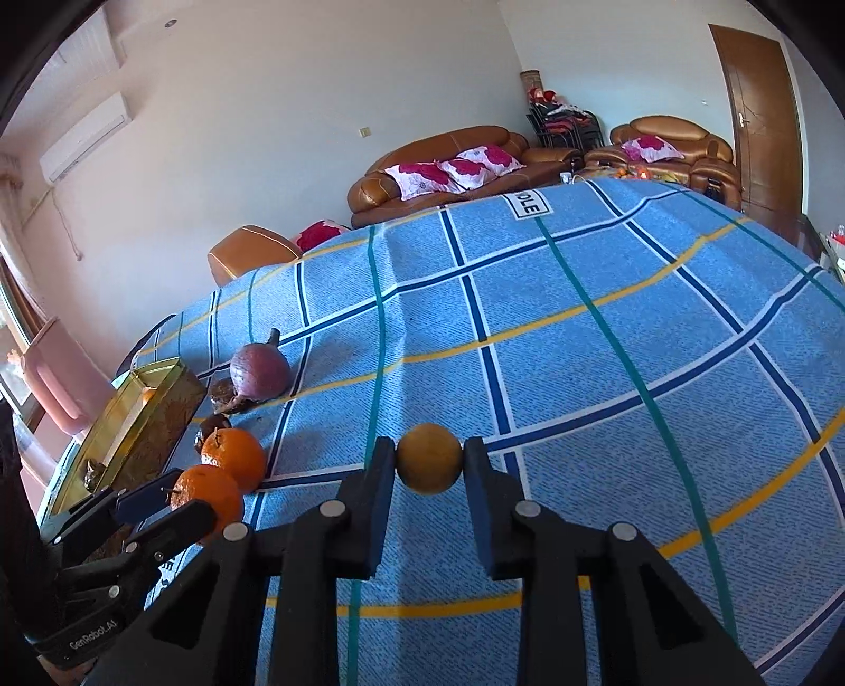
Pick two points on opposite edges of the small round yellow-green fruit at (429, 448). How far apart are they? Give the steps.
Physical size ≈ 2.7 cm
Edge pixels: (429, 423), (429, 494)
Apparent size = 494 - 423 = 71 px
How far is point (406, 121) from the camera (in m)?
2.363
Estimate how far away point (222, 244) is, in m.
1.209
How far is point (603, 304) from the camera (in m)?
0.194
